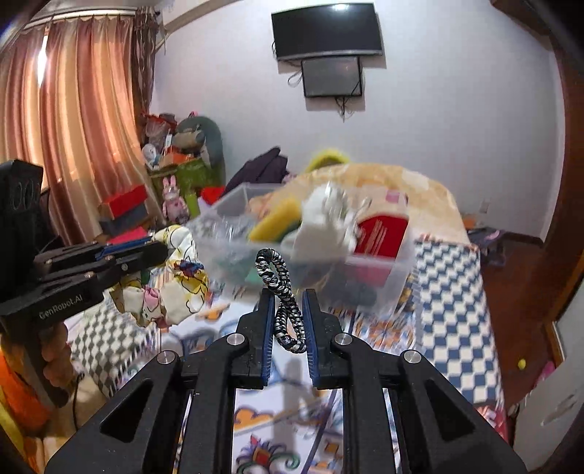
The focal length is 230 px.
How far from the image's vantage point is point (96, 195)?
1218mm

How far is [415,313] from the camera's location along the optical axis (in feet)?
0.656

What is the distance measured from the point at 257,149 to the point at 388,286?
1.710 m

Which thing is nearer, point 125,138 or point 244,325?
point 244,325

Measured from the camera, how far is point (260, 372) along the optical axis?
63mm

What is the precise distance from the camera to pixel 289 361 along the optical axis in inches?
7.13

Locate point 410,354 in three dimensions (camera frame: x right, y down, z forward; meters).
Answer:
(0.043, 0.039, 0.062)

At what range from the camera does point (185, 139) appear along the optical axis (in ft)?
5.253

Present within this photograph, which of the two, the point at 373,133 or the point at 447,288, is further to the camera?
the point at 373,133

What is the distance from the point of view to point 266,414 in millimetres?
139

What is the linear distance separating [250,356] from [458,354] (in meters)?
0.203

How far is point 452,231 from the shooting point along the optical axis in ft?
1.802

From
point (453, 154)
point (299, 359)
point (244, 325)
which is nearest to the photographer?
point (244, 325)

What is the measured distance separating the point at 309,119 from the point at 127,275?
1597 millimetres

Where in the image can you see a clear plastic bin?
(387, 270)

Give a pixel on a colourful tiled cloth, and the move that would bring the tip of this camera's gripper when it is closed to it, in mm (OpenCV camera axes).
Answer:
(449, 292), offset (191, 22, 80)

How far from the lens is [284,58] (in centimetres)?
116.3

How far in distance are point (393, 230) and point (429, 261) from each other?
0.105 metres

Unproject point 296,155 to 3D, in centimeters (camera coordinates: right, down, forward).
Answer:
(8.6, -64.8, 160.7)
